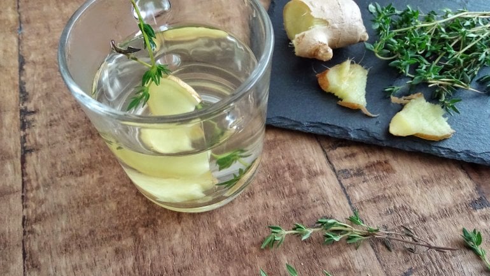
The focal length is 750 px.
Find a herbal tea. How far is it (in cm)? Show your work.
Pixel: (190, 143)
Opposite edges: (171, 28), (200, 205)
Size in pixels = sqrt((200 - 171)**2 + (205 - 28)**2) = 179 px
Physical size ~ 7.0 cm
Distance = focal length * physical size / size in pixels = 750 * 7.0 / 179 = 29.3 cm
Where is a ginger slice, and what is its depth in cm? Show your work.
Pixel: (420, 120)
Opposite edges: (395, 114), (454, 130)
Size in pixels = sqrt((454 - 395)**2 + (130 - 114)**2) = 61 px
Physical size ~ 2.7 cm
Distance = focal length * physical size / size in pixels = 750 * 2.7 / 61 = 33.2 cm
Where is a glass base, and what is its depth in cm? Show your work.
Pixel: (214, 204)
Opposite edges: (151, 201), (253, 177)
Size in pixels = sqrt((253 - 151)**2 + (201 - 177)**2) = 105 px
Physical size ~ 4.3 cm
Distance = focal length * physical size / size in pixels = 750 * 4.3 / 105 = 30.7 cm
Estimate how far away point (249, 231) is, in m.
0.302
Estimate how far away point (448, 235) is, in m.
0.300
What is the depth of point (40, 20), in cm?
36.6
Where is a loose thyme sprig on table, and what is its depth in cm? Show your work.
Pixel: (350, 234)
Opposite edges: (270, 228), (457, 249)
Size in pixels = sqrt((457 - 270)**2 + (249 - 228)**2) = 188 px
Physical size ~ 7.5 cm
Distance = focal length * physical size / size in pixels = 750 * 7.5 / 188 = 29.9 cm
